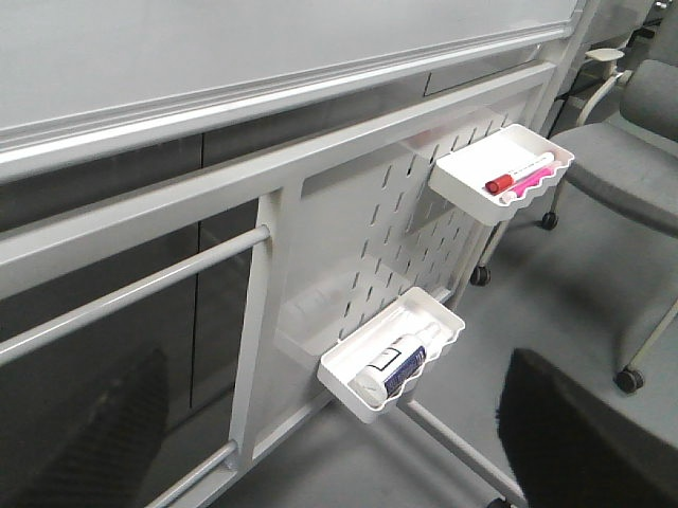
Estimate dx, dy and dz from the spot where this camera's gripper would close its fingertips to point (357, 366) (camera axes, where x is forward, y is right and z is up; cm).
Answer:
(46.7, 2.1, -11.7)

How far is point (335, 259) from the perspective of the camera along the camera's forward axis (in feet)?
1.58

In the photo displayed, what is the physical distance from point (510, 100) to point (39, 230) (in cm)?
52.7

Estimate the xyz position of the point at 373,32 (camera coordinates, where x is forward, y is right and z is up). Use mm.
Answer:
(334, 22, 127)

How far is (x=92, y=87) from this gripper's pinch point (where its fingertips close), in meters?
0.16

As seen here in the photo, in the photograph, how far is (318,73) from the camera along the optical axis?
12.22 inches

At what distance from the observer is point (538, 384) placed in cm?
10.0

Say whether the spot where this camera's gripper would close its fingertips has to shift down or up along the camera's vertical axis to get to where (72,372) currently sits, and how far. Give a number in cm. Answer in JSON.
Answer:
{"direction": "down", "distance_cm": 5.0}

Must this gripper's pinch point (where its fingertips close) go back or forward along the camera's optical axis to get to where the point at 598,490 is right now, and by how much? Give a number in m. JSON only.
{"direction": "back", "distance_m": 0.036}

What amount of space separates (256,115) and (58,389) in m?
0.20

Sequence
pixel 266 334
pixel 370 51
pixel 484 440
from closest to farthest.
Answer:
pixel 370 51 < pixel 266 334 < pixel 484 440

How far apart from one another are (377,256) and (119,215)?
343 mm

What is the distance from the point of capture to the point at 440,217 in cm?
65.2

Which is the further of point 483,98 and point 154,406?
point 483,98

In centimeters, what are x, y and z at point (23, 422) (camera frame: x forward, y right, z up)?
(29.9, -17.9, -10.8)

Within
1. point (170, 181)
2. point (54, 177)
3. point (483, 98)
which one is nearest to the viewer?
point (54, 177)

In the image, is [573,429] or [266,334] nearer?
[573,429]

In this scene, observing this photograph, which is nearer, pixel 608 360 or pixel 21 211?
pixel 21 211

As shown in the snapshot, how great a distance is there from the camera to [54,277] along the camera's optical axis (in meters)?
0.24

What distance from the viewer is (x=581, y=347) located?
144.4 cm

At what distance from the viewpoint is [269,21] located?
0.26 m

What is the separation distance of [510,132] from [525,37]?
0.490ft

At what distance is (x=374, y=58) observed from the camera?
348 mm

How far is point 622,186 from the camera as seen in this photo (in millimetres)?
1268

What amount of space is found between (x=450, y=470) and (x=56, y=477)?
3.646 feet

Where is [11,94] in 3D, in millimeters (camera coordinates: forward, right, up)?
(188, -117, 49)

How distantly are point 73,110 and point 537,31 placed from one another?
1.610 feet
